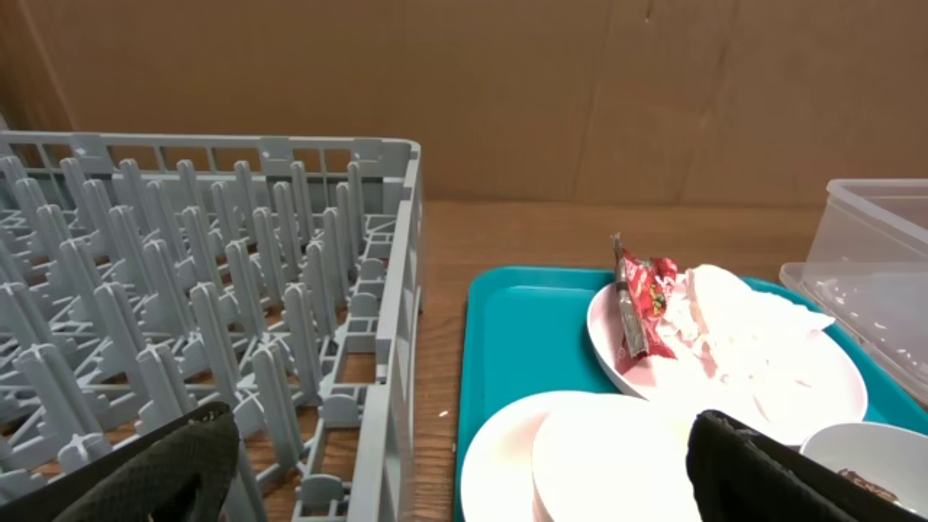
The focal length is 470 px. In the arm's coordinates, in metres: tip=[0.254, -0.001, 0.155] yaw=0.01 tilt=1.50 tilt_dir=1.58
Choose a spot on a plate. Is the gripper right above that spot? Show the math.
Plate: pixel (830, 390)
Spot straight below the gripper: below the image
Gap right in the image ~ 0.260 m
Gap up in the image ~ 0.171 m
Image right, in the arm's axes = (cos(yaw), sin(yaw)) = (cos(0.01), sin(0.01)) = (1.000, 0.010)
Image up, in the arm's axes = (-sin(yaw), cos(yaw)) = (-0.010, 1.000)
Move = gap right * image right + gap up * image up = 0.260 * (1.000, 0.010) + 0.171 * (-0.010, 1.000) = (0.258, 0.174) m
New position = tip + move = (0.254, -0.001) + (0.258, 0.174) = (0.512, 0.173) m
Distance to move = sqrt(0.258**2 + 0.174**2) = 0.311 m
Lined up (within 0.02 m)? 0.311 >= 0.02, so no
